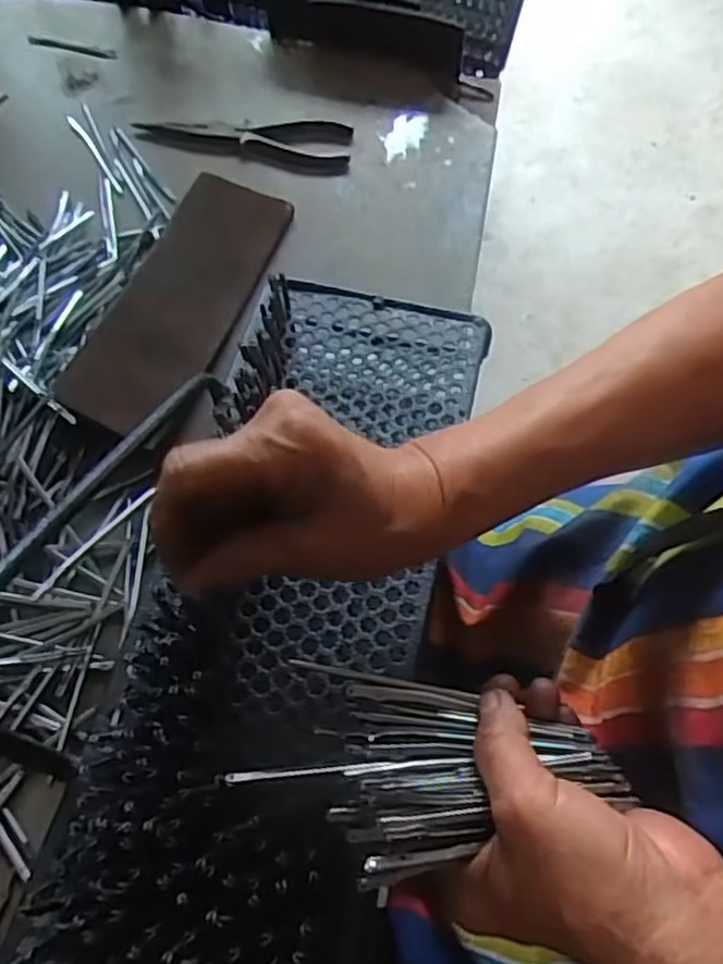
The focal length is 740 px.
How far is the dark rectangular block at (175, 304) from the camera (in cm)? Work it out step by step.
Endpoints: (261, 193), (99, 426)
True span ≈ 21.3 cm
Apparent span = sqrt((261 - 99)^2 + (426 - 193)^2) = 284 px
Depth = focal length * true span / apparent span = 740 * 21.3 / 284 = 55.5 cm
